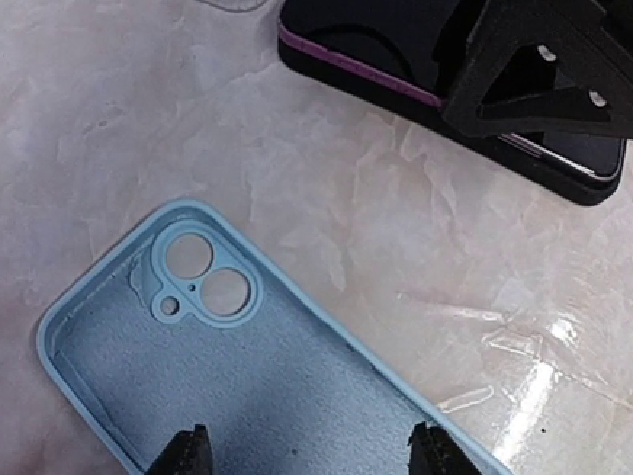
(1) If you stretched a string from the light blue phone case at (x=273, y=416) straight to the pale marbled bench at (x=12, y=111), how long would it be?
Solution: I get 6.2 in.
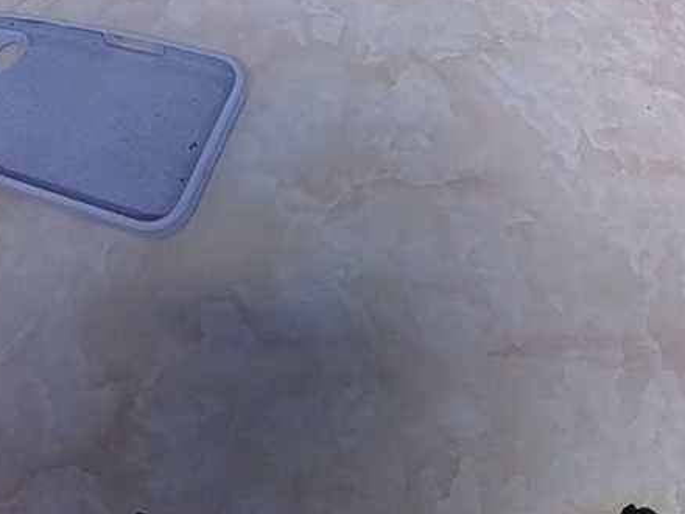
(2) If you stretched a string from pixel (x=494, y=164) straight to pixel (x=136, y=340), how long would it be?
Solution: I get 5.7 in.
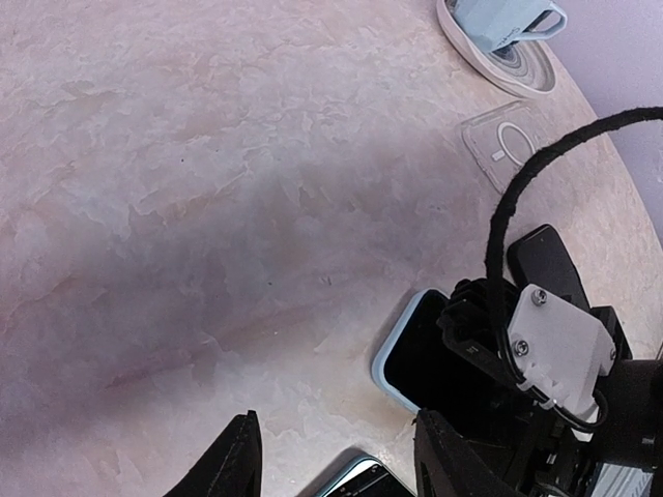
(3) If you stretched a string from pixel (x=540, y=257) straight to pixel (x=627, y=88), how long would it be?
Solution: I get 18.5 in.
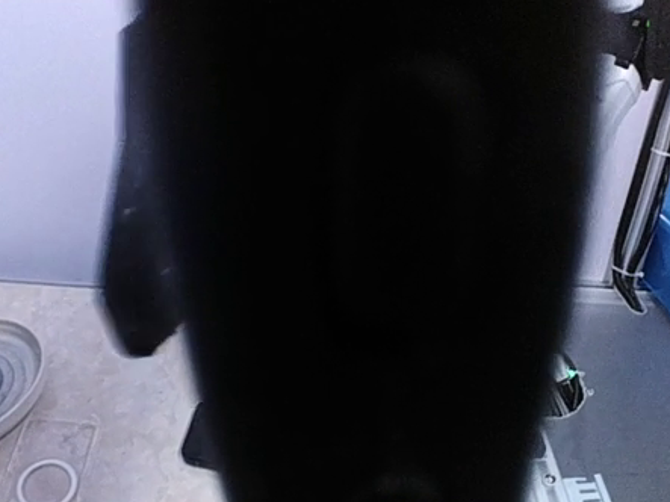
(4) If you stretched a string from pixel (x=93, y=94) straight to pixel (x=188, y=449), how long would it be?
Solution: I get 16.9 in.
